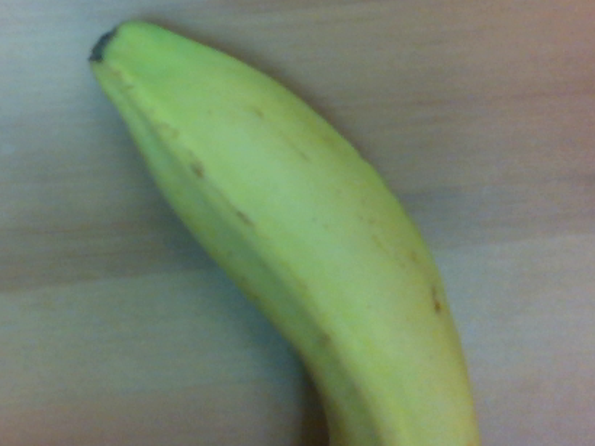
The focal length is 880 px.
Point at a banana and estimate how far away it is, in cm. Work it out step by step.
Position in the image: (296, 217)
Endpoints: (252, 299), (407, 218)
Apparent size = √((407 - 252)² + (299 - 218)²) = 175 px
Physical size ≈ 3.0 cm
Distance = focal length × physical size / apparent size = 880 × 3.0 / 175 = 15.1 cm
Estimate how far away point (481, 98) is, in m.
0.17
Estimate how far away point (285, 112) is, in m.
0.15
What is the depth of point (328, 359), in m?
0.15
